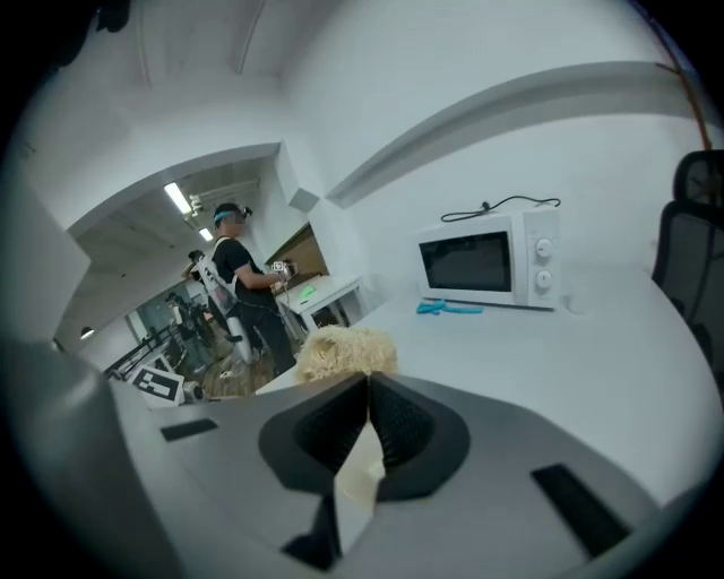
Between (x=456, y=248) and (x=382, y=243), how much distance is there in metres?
0.908

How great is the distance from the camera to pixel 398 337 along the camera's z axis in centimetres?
48.6

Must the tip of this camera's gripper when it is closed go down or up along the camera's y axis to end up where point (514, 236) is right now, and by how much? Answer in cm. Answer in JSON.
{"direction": "up", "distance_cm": 17.0}

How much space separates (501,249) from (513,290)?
0.113 meters

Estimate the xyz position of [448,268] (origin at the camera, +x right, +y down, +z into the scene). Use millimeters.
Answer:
(245, -61, 492)

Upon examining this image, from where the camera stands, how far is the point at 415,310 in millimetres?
589

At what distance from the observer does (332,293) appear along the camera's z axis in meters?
1.219

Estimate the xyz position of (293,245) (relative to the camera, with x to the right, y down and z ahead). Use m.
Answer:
(-1.360, -0.776, 2.902)

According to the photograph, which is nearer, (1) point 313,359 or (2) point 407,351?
(1) point 313,359

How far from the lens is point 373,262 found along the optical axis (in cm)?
149.1

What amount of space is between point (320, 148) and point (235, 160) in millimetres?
784

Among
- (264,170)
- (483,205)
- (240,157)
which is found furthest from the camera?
(264,170)

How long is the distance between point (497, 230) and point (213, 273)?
4.751 ft

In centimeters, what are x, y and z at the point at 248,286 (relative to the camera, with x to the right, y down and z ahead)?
(-79.7, -1.3, 99.5)

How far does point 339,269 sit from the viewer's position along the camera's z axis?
1.655 m

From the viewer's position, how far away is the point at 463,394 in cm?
6.4

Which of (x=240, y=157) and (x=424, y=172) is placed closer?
(x=424, y=172)

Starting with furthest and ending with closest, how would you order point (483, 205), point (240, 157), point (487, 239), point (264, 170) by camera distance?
point (264, 170) > point (240, 157) > point (483, 205) > point (487, 239)

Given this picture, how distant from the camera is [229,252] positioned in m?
0.906

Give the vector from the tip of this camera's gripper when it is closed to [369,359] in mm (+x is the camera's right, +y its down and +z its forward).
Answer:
(8, -4, 8)

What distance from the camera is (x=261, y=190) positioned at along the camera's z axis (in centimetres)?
270.2

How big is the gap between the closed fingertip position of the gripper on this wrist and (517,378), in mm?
323

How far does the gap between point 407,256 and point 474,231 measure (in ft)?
2.638

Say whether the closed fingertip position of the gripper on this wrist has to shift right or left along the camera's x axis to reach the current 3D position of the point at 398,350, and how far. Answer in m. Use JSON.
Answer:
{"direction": "right", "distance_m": 0.088}

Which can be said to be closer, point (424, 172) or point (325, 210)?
point (424, 172)

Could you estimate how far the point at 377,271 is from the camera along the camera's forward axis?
1505 millimetres

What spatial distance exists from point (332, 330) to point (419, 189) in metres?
1.035
